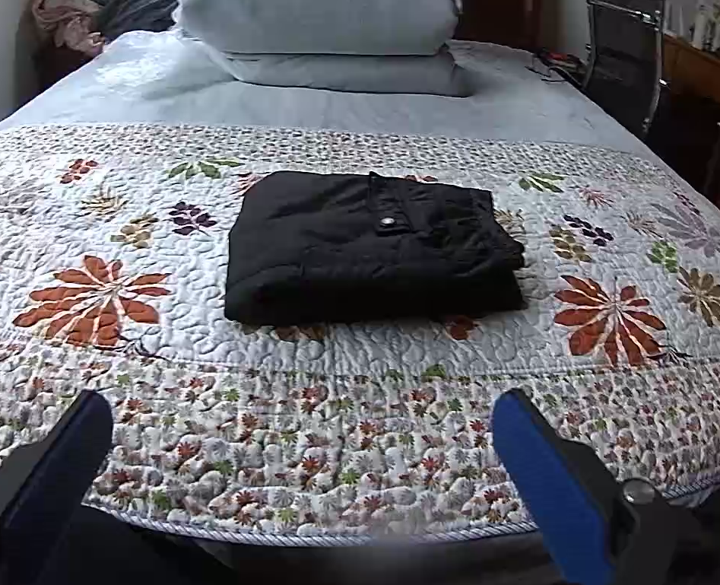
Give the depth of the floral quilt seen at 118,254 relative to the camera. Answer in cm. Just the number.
52.2
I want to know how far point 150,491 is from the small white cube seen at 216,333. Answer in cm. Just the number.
No small white cube in this image
